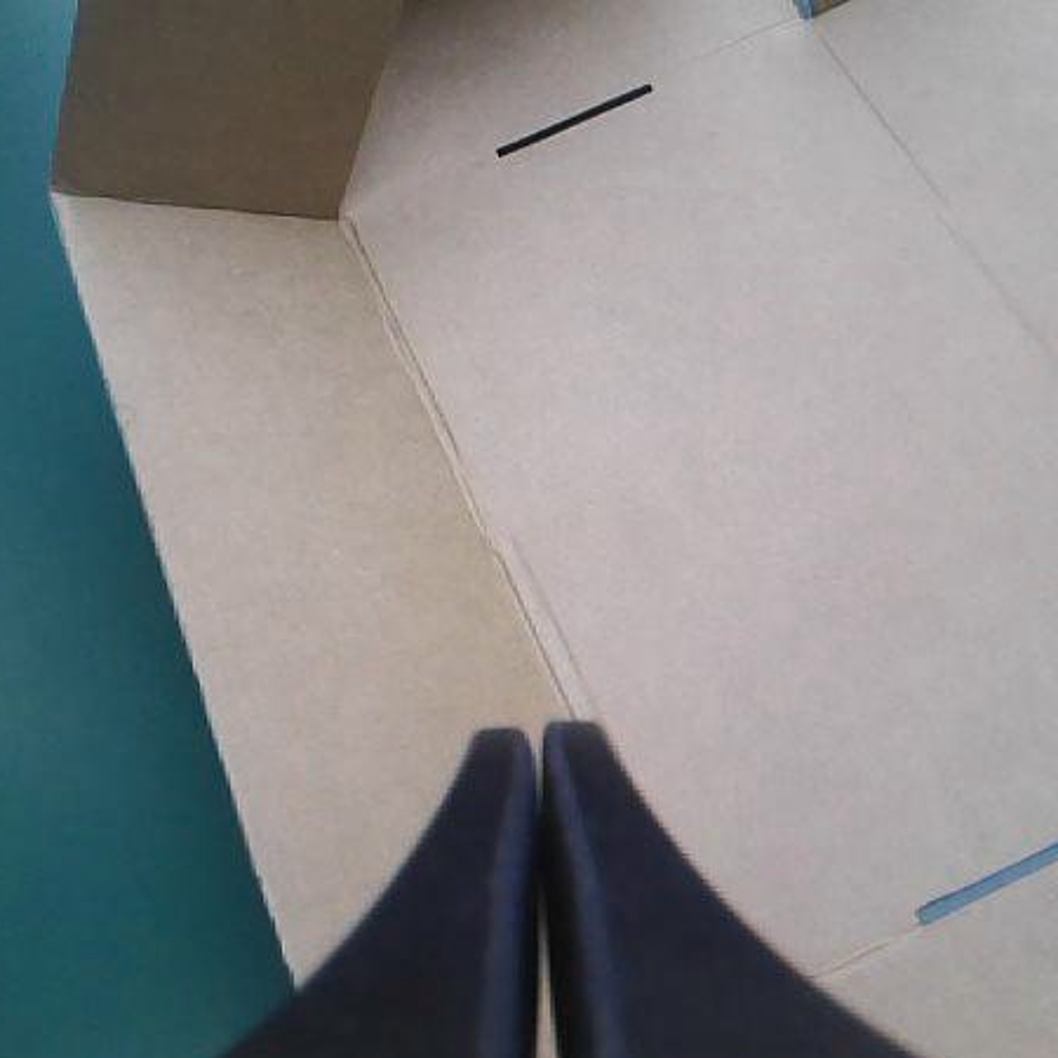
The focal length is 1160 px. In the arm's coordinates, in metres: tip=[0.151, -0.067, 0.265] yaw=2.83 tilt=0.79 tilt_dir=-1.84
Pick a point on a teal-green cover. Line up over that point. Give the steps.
Teal-green cover: at (27, 934)
Spot straight below the gripper: (565, 942)
Error right in the image ≈ -0.147 m
Error up in the image ≈ 0.007 m
Image right, in the arm's axes = (cos(yaw), sin(yaw)) = (cos(2.83), sin(2.83)) = (-0.952, 0.307)
Image up, in the arm's axes = (-sin(yaw), cos(yaw)) = (-0.307, -0.952)
Move = error right * image right + error up * image up = -0.147 * (-0.952, 0.307) + 0.007 * (-0.307, -0.952) = (0.138, -0.052) m
Goal = tip + move = (0.151, -0.067) + (0.138, -0.052) = (0.289, -0.119) m
Distance to move = sqrt(0.138^2 + (-0.052)^2) = 0.147 m
Lined up to begin with (within 0.02 m)? 0.147 >= 0.02, so no
